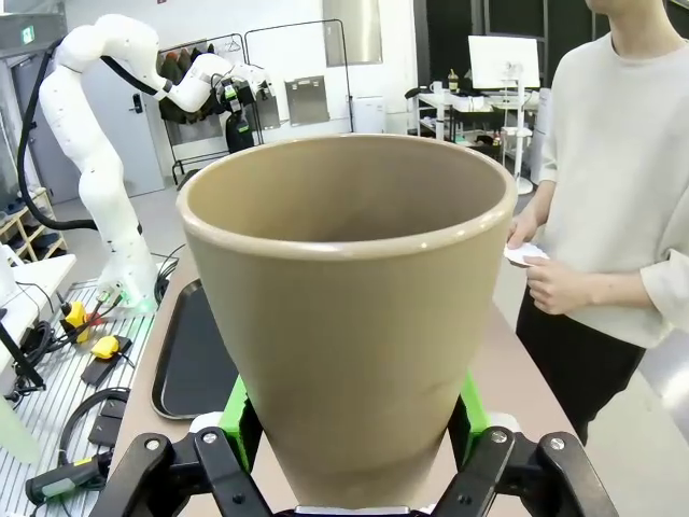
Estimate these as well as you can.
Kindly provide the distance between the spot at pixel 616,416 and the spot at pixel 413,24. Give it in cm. around 397.5 centimetres
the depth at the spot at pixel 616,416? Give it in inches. around 49.2 inches
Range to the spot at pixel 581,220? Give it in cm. around 57.2 centimetres
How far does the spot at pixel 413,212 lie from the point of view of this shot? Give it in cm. around 12.1 centimetres
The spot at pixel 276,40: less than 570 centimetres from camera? yes
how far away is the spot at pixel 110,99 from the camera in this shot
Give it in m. around 3.206 metres
